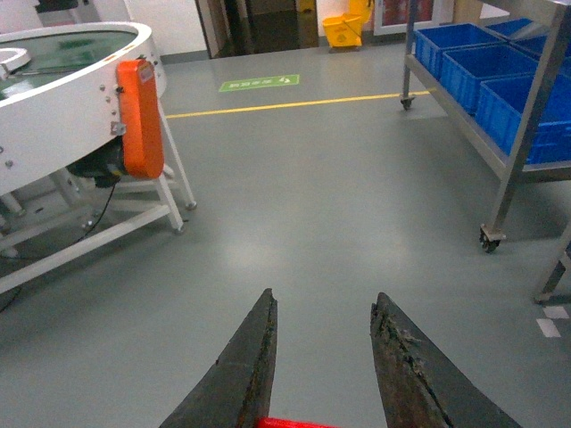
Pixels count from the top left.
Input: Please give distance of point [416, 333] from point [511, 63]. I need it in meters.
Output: Approx. 2.138 meters
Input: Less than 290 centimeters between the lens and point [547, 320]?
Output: Yes
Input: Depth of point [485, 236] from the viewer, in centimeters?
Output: Approx. 142.3 centimeters
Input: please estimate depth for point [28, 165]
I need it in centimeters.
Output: Approx. 109.2 centimeters
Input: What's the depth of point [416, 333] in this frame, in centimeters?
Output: Approx. 8.1 centimeters
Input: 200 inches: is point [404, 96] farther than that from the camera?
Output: No
